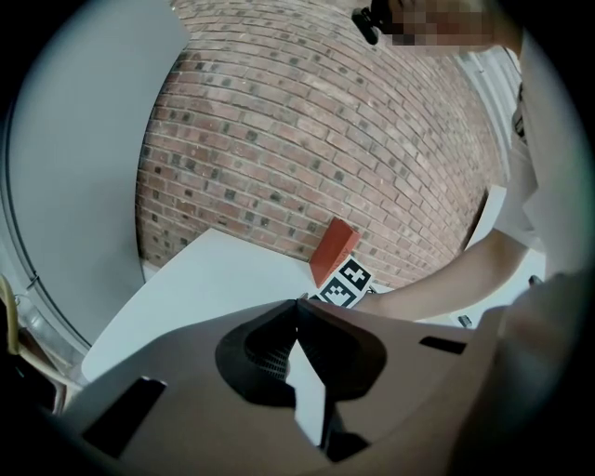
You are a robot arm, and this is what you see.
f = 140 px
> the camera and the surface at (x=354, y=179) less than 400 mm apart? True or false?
False.
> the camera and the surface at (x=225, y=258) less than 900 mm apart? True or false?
True.
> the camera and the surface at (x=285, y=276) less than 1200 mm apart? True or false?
True.
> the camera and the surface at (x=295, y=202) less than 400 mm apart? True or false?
False.
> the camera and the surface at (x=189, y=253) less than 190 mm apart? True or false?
False.
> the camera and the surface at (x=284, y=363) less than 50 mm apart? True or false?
False.
